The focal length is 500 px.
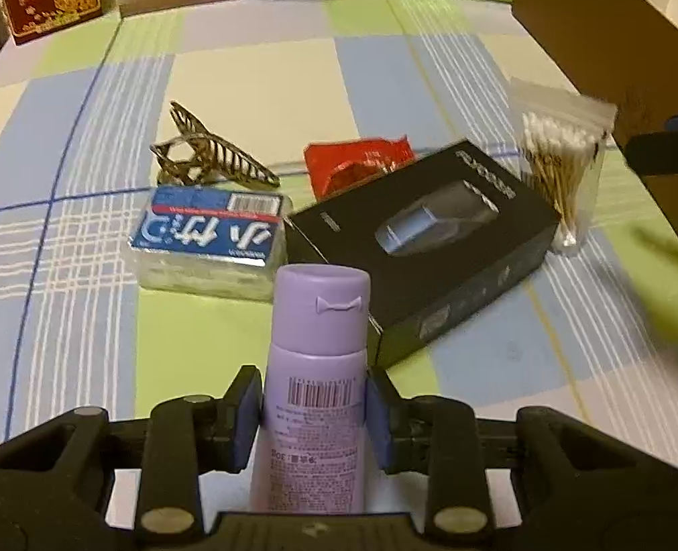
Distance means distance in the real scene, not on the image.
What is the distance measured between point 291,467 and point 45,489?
0.08 m

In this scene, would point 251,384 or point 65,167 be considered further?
point 65,167

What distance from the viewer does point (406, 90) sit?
382mm

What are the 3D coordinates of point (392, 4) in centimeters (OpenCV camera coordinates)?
(6.0, -28.9, 47.8)

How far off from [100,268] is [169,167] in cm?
7.7

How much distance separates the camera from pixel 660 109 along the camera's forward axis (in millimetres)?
297

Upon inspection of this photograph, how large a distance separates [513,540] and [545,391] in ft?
0.66

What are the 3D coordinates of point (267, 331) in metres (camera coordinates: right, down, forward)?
(-0.036, 0.029, 0.254)

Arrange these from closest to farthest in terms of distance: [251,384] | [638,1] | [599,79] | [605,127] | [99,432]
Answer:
1. [99,432]
2. [251,384]
3. [605,127]
4. [638,1]
5. [599,79]

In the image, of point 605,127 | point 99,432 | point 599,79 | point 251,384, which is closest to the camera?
point 99,432

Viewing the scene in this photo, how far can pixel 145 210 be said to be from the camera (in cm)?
26.3

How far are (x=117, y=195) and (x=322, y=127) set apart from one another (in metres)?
0.15

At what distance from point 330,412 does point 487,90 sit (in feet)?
1.12

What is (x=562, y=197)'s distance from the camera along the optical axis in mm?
274

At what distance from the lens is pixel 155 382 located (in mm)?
232

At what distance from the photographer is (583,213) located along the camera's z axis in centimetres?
27.7

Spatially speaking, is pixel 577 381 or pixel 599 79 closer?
pixel 577 381

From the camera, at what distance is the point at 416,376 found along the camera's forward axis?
0.24 metres

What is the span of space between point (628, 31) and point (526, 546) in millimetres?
395

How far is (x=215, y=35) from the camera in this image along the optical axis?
42.8 cm

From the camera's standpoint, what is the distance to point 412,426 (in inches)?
4.16

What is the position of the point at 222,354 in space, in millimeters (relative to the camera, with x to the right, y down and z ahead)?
(-58, 40, 244)
